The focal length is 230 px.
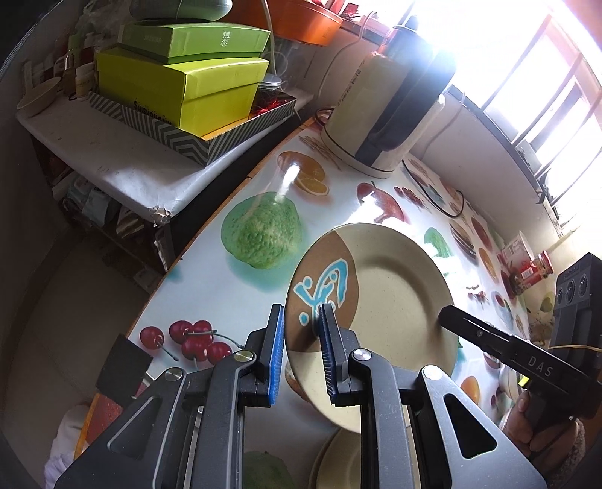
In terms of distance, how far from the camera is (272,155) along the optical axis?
27.5 centimetres

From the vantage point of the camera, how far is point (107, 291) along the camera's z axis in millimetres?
617

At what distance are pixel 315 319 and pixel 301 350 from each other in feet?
0.063

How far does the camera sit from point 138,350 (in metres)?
0.124

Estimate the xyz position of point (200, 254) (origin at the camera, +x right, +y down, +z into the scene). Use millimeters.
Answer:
(-82, 2, 180)

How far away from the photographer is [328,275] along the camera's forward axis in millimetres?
136

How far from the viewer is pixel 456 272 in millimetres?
308

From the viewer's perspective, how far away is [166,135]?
213 millimetres

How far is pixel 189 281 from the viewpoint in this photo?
0.165m

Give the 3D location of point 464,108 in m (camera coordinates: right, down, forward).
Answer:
(0.399, -0.349, 0.370)

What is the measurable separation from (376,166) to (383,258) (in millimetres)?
222

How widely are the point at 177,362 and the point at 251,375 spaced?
0.099 metres

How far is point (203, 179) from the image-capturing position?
0.749ft

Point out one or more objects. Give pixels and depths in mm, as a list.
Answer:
- fruit-print table (232, 293): 174 mm
- beige plate (394, 278): 161 mm

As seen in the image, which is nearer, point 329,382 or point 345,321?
point 329,382

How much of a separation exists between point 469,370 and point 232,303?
1.019 ft

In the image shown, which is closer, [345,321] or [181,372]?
[181,372]

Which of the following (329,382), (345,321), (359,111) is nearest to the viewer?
(329,382)
